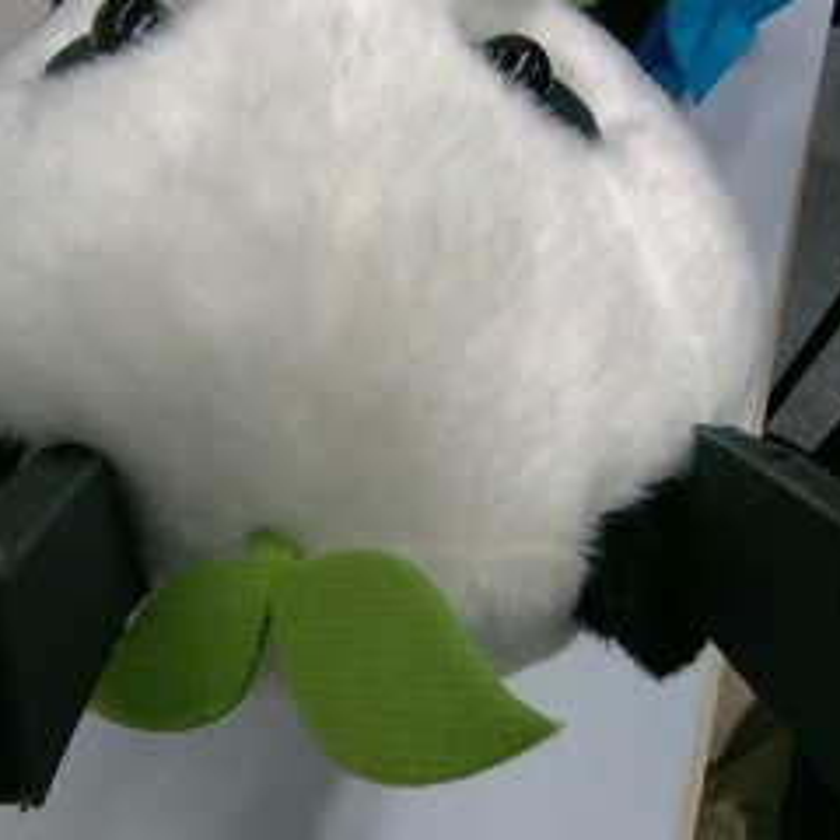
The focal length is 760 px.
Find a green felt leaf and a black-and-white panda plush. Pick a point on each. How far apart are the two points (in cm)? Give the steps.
Green felt leaf: pixel (414, 715), depth ≈ 7.8 cm
Black-and-white panda plush: pixel (306, 250), depth ≈ 7.7 cm
Difference in the image plane ≈ 4.9 cm
Depth difference = 7.8 − 7.7 = 0.1 cm
Distance = √(difference in the image plane² + depth difference²) = √(4.9² + 0.1²) = 4.9 cm
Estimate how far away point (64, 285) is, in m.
0.08
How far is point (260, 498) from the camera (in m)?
0.09
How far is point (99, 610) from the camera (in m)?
0.08
